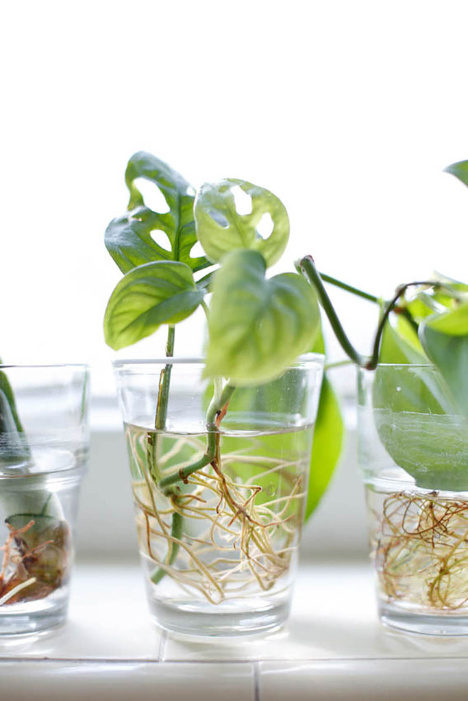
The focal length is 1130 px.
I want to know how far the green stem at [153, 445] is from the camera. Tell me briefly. The depth is 46.4 centimetres.
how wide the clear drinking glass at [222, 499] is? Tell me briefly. About 7.1 centimetres, judging by the image.
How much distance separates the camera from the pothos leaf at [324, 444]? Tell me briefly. The camera is 53.4 centimetres from the pothos leaf at [324, 444].
